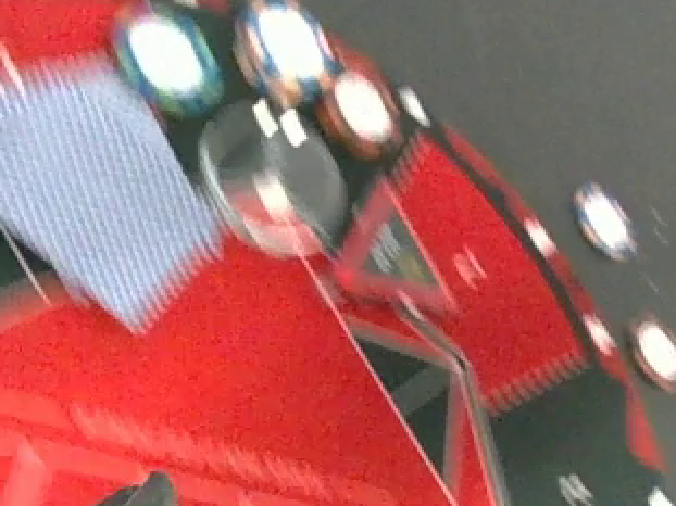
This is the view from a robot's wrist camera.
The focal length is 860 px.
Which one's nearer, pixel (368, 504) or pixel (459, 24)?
Pixel (368, 504).
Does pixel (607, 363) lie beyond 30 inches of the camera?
No.
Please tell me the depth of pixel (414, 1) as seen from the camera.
18.5 inches.
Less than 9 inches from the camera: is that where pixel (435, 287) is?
No.
